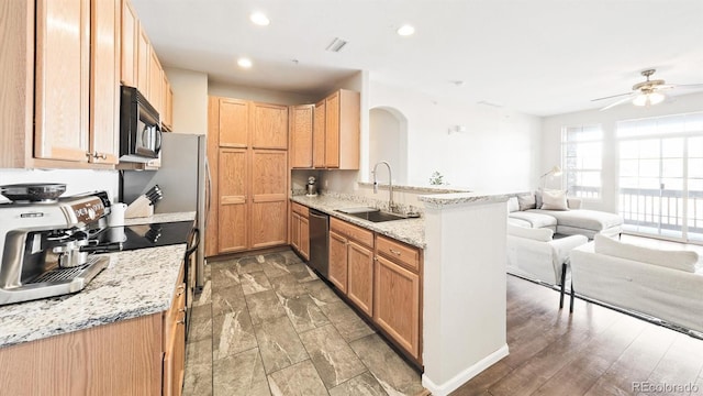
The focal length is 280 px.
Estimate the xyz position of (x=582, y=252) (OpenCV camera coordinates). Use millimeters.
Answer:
(2078, 489, 2475)

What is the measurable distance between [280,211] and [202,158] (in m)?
1.63

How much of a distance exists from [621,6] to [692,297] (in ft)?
7.94

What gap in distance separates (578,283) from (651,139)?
18.8 feet

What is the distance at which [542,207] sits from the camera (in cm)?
583

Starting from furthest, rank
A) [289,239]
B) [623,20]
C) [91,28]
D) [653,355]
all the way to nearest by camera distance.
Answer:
[289,239], [623,20], [653,355], [91,28]

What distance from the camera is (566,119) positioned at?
22.7 ft

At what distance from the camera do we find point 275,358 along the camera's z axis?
1.98 meters

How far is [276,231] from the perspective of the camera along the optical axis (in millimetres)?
4367

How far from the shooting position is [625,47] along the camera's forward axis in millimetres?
3229

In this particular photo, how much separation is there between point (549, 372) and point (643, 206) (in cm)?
655

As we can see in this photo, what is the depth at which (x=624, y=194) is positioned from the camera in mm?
6207

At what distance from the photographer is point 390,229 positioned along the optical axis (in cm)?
208

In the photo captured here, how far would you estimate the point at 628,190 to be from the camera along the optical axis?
616 centimetres

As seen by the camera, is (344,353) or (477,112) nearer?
(344,353)

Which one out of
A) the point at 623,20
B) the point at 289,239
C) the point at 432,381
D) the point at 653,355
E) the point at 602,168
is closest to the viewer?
the point at 432,381

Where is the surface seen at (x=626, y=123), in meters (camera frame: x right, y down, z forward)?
(6.11, -1.65, 6.11)

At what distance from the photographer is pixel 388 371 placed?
73.6 inches

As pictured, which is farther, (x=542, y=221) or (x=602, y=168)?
(x=602, y=168)

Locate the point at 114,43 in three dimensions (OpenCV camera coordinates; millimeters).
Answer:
(-1299, -847, 1512)

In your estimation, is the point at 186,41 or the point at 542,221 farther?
the point at 542,221

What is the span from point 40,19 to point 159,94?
2.13 m

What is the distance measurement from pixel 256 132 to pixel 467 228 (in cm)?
343
